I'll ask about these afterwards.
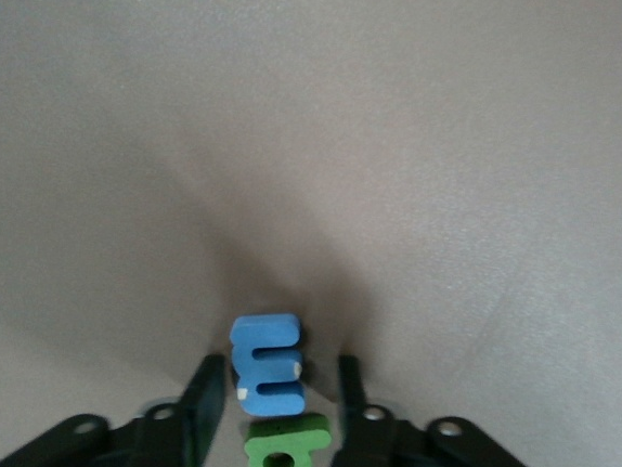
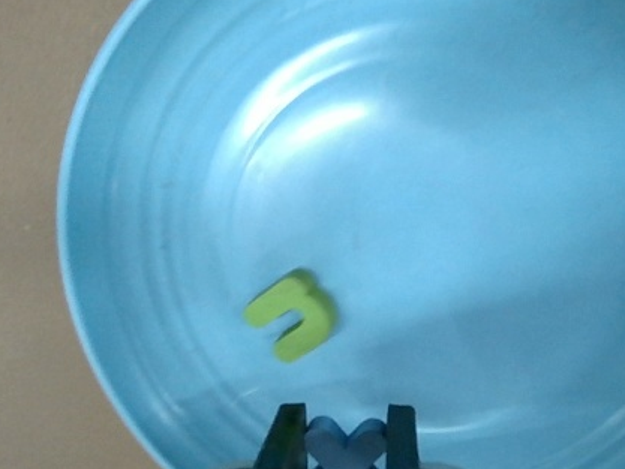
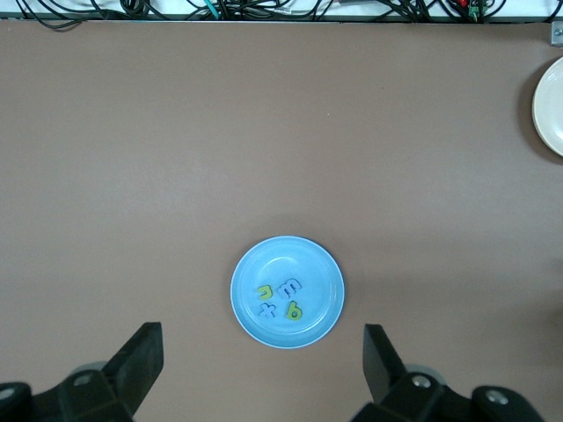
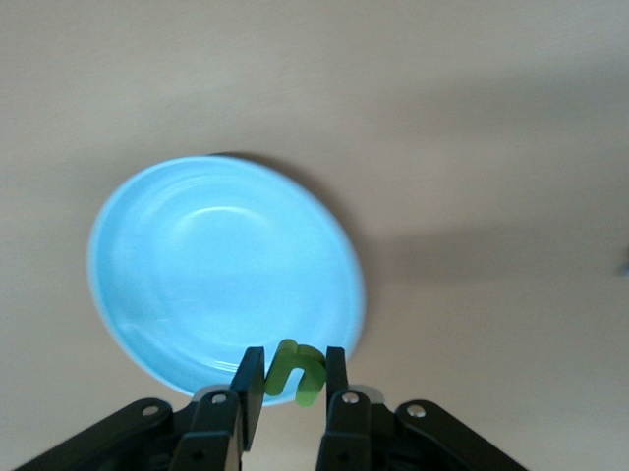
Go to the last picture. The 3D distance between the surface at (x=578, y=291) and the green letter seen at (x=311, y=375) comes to 0.21 meters.
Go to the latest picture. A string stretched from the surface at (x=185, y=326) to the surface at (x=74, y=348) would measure 0.12 meters.
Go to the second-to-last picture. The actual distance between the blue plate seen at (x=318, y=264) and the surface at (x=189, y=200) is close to 0.26 meters.
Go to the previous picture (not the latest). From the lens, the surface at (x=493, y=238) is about 0.62 meters away.
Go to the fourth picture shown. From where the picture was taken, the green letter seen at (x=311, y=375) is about 0.15 meters away.
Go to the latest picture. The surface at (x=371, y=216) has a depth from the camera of 0.26 meters.
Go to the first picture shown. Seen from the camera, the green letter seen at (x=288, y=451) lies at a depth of 0.15 meters.
